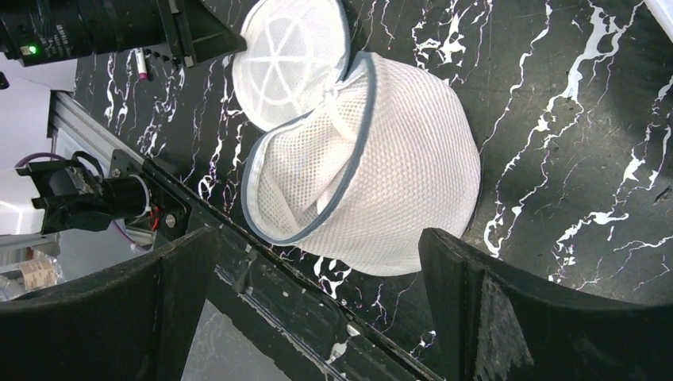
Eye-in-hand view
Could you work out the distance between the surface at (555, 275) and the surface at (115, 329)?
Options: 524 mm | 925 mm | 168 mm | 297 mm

297 mm

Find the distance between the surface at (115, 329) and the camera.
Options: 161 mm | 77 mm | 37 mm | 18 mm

77 mm

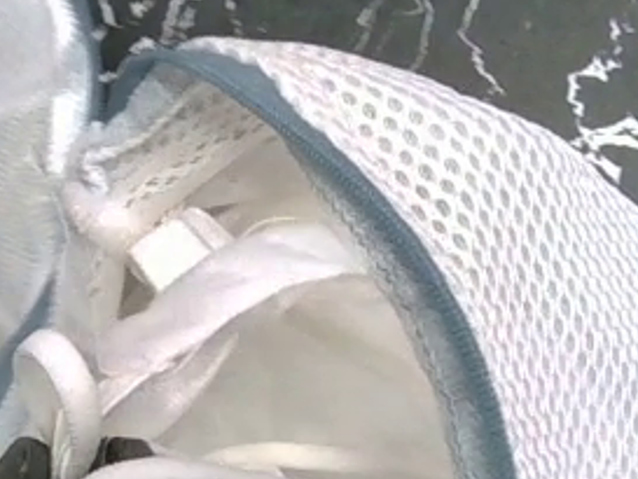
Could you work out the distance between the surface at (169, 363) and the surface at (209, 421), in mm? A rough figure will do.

16 mm

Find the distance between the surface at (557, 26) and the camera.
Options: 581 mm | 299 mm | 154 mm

299 mm

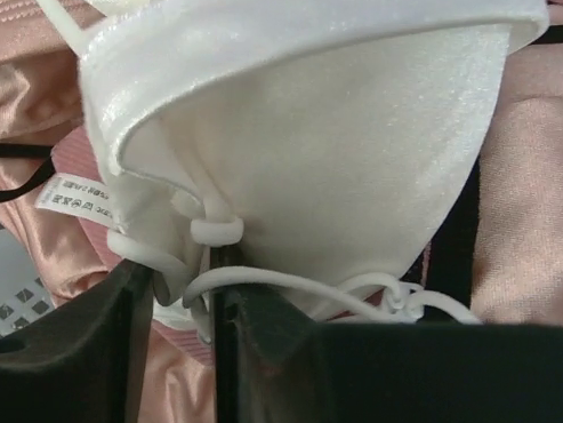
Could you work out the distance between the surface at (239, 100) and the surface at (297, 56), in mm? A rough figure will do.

18 mm

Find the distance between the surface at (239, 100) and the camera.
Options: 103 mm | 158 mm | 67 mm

103 mm

